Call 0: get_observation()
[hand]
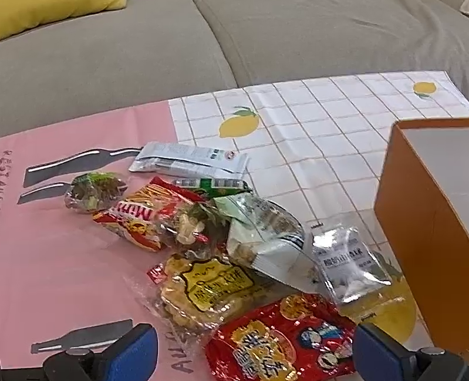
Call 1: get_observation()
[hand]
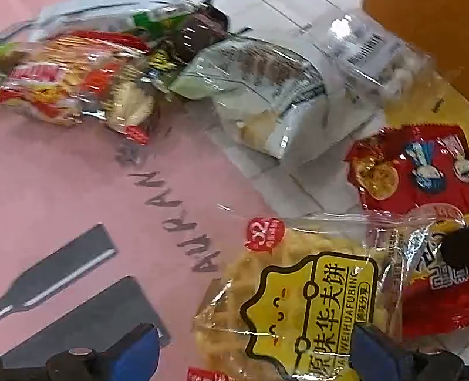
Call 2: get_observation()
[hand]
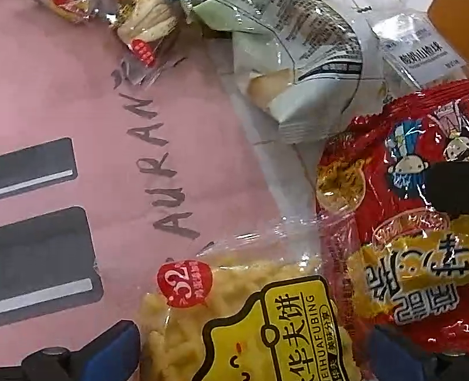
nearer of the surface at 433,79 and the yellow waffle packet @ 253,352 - The yellow waffle packet @ 253,352
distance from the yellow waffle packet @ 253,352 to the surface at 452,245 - 0.08 m
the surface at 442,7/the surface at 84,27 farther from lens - The surface at 442,7
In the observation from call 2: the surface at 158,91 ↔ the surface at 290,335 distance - 0.14 m
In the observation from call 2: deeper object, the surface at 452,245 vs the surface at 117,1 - The surface at 117,1
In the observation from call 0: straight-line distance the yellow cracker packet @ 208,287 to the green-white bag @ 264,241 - 0.06 m
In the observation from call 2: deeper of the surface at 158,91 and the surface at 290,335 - The surface at 158,91
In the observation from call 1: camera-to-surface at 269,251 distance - 0.18 m
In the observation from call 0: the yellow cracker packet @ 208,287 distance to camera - 0.36 m
